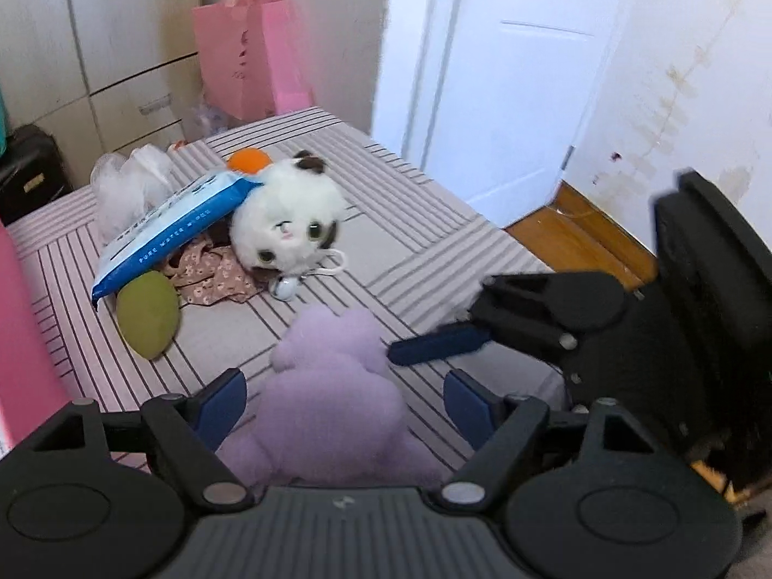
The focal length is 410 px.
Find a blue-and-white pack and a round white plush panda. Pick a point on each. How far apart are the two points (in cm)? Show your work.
Blue-and-white pack: at (198, 205), depth: about 22.2 cm
Round white plush panda: at (282, 228), depth: about 22.6 cm
Difference across the image: about 5.1 cm
Depth difference = 22.6 - 22.2 = 0.4 cm
Distance = sqrt(difference across the image^2 + depth difference^2) = sqrt(5.1^2 + 0.4^2) = 5.1 cm
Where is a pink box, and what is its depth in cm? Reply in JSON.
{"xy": [19, 356], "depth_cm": 14.5}
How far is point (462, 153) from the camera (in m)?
0.85
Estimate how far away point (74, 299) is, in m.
0.25
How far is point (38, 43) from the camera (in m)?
0.60
